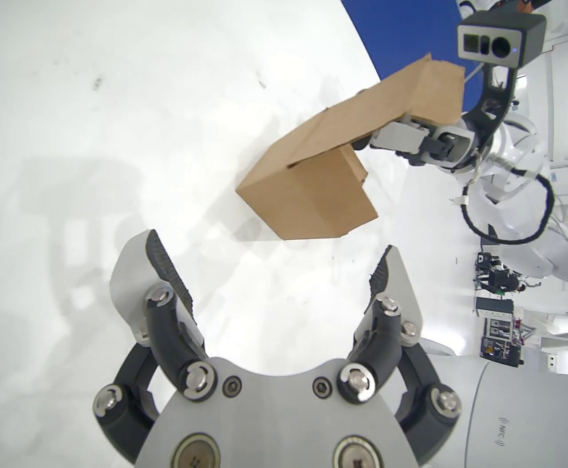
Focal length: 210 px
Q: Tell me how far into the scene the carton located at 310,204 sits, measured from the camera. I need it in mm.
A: 181mm
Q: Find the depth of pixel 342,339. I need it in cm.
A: 32.7cm
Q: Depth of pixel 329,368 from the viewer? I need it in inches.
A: 2.4in
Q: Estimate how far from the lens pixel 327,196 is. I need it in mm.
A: 167mm
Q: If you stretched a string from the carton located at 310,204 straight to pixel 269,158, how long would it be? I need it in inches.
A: 2.6in
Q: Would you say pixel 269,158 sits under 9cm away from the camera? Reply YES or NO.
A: NO
